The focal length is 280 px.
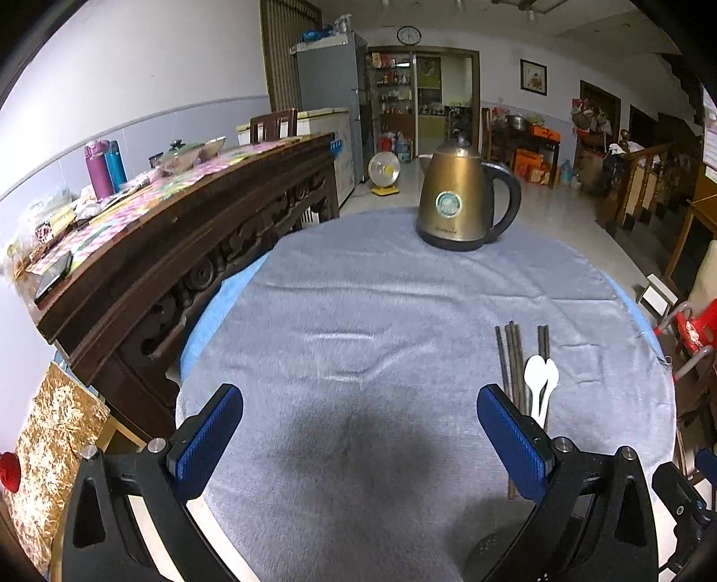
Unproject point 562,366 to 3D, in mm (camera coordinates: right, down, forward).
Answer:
(289, 85, 304)

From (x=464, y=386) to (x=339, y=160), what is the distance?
2.249 meters

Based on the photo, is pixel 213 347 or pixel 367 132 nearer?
pixel 213 347

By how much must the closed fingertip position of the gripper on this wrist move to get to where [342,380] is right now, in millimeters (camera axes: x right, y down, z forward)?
(-18, 55, 197)

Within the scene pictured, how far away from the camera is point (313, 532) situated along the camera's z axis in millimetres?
192

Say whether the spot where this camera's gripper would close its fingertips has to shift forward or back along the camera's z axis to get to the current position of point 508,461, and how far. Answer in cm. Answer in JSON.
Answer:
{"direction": "back", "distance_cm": 5.5}

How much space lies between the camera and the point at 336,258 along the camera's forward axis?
535mm

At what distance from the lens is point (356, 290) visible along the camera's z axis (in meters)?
0.455

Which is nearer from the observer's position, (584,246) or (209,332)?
(209,332)

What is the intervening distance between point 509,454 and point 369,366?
0.882ft

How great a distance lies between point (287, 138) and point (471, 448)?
958 millimetres

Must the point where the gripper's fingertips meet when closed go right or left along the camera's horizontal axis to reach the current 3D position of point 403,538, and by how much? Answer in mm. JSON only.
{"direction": "right", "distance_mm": 43}

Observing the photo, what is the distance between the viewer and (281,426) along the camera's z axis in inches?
11.13

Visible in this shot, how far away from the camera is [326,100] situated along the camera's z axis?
2258mm

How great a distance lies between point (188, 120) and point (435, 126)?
4.093 metres

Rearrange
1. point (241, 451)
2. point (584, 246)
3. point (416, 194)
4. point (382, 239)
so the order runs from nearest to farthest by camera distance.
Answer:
point (241, 451)
point (382, 239)
point (584, 246)
point (416, 194)

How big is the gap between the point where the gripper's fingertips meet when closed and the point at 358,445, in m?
0.174

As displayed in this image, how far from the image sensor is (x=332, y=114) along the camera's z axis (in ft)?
5.774

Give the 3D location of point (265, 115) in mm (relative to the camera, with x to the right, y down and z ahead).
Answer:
(-507, -1058, 1187)

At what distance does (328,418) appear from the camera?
29.0 cm

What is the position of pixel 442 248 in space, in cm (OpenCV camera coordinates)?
(17.6, -12.2, 54.5)

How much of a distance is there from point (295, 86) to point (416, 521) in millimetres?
3270

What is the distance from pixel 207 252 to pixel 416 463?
1.511 feet

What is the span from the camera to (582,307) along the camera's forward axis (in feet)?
1.259

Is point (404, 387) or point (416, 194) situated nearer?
point (404, 387)

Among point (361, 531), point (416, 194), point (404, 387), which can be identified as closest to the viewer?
point (361, 531)

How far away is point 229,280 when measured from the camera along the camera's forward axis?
1.593ft
